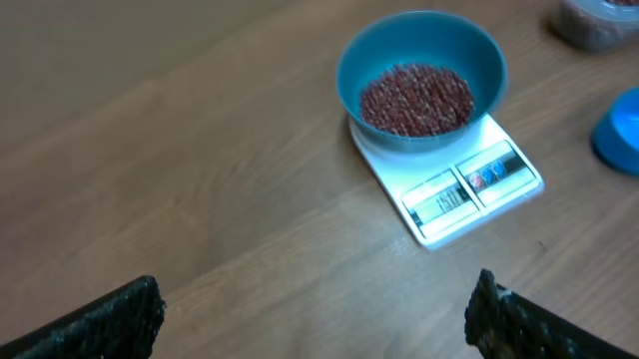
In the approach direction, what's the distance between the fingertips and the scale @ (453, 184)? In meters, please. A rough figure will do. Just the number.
0.25
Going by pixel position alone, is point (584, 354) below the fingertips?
yes
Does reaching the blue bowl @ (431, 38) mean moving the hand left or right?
right
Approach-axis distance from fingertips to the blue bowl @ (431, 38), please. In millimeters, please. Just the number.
345
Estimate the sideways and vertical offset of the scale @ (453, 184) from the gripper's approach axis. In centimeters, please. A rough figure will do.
15 right and 9 down
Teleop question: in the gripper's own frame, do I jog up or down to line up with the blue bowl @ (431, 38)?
up
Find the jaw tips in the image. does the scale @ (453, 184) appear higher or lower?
higher
